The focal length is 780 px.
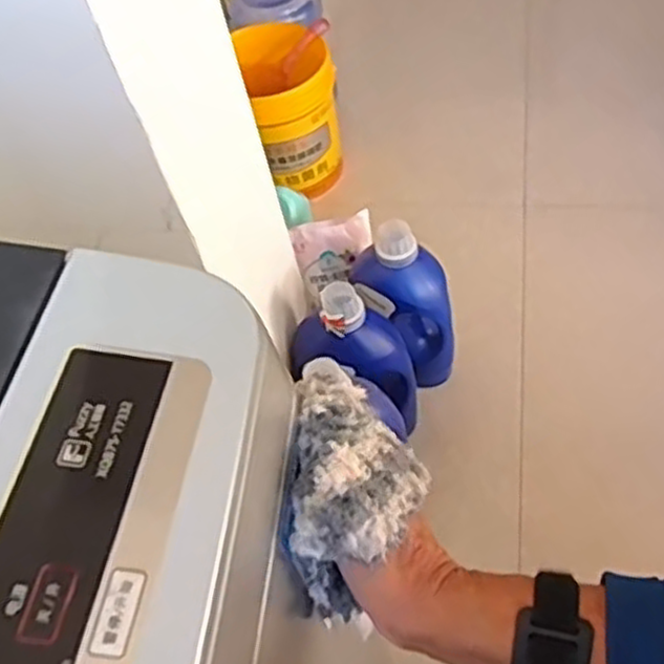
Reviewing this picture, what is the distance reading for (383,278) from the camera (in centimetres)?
115.5

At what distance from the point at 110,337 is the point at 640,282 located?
4.101ft

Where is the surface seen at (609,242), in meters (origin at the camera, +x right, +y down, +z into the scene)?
(0.549, -0.177, 1.489)

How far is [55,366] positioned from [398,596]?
0.19m

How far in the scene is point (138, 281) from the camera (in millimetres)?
372

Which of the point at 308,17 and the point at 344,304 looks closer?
the point at 344,304

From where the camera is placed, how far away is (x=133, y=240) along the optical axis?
819 millimetres

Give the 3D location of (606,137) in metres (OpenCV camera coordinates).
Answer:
(0.587, -0.415, 1.601)

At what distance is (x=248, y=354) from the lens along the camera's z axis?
0.36 meters

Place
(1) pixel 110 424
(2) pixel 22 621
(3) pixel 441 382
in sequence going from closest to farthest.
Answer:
1. (2) pixel 22 621
2. (1) pixel 110 424
3. (3) pixel 441 382

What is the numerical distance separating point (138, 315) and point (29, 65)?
0.41 metres

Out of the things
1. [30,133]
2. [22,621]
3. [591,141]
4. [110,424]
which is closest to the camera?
[22,621]

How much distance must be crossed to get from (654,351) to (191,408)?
3.753ft

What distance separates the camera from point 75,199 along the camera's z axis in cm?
79.2

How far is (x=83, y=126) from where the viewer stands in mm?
714

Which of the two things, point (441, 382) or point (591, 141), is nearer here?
point (441, 382)

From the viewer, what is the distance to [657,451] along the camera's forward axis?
1.18 m

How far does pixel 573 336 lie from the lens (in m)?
1.33

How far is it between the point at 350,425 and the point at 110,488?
13.4 centimetres

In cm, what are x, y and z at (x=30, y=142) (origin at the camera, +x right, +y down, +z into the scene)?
(-27.2, -17.5, 73.9)

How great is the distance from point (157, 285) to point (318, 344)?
788 mm

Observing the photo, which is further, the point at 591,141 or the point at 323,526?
the point at 591,141

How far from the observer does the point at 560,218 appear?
1.54m
